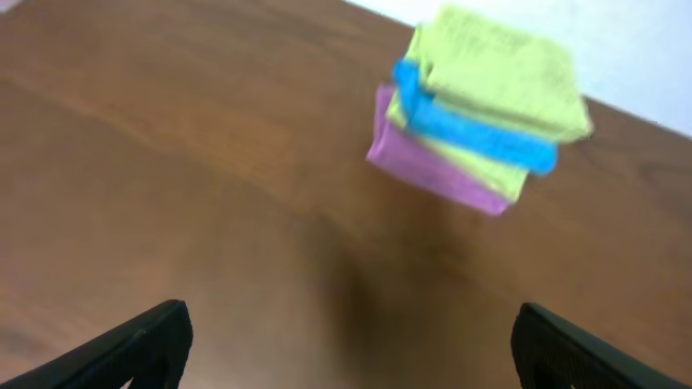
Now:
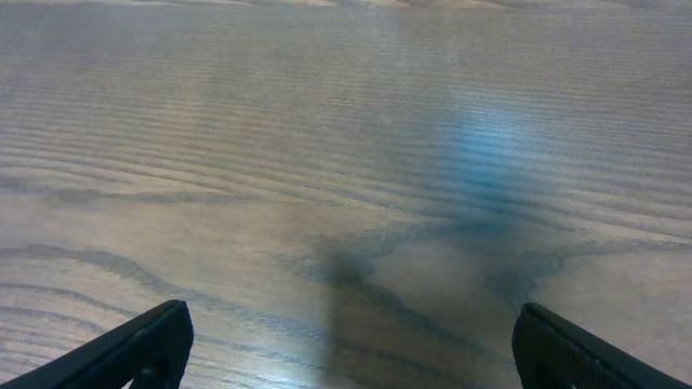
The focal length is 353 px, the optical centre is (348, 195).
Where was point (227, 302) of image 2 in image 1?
out of view
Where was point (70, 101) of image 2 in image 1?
[57, 219]
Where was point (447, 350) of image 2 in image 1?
out of view
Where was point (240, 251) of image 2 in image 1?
out of view
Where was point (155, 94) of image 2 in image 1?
[137, 244]
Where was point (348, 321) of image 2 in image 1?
out of view
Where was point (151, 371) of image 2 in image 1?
on the gripper
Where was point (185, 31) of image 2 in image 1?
[184, 185]
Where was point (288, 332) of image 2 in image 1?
out of view
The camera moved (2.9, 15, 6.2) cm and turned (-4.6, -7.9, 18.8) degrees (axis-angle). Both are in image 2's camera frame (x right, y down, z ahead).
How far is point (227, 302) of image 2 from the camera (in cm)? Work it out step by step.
Match in image 1: out of view, so can't triangulate
Depth by eye ≈ 20.1 cm
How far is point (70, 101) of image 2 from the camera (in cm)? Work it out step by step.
Match in image 1: (57, 219)
Lens distortion: small
Without the rotation = (57, 219) rotated by (4.6, 7.9, -18.8) degrees = (149, 266)
Parallax in y = 266 - 101 = 165 px
Pixels from centre = 266 - 195 = 71 px
Depth = (focal length · move down - pixels from centre · move ahead) / parallax = (353 · 15 - 71 · 6.2) / 165 = (5295 - 440.2) / 165 = 4854.8 / 165 = 29.4 cm
